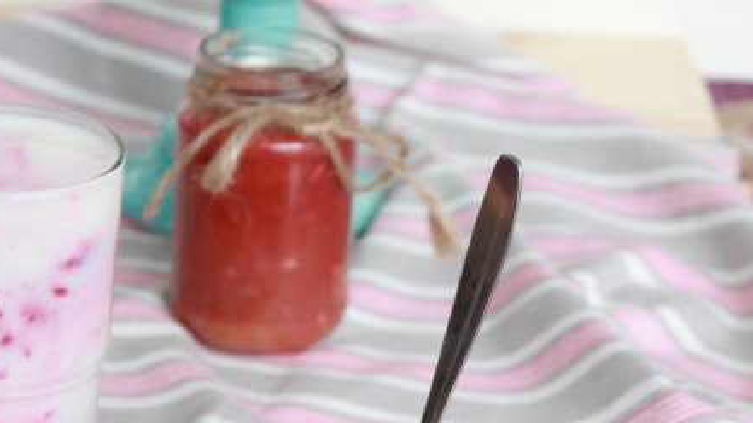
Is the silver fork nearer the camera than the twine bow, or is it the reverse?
silver fork
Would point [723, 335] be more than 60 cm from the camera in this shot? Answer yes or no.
yes
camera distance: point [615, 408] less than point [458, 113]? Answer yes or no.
yes
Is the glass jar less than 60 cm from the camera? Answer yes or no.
no
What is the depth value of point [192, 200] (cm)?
100.7
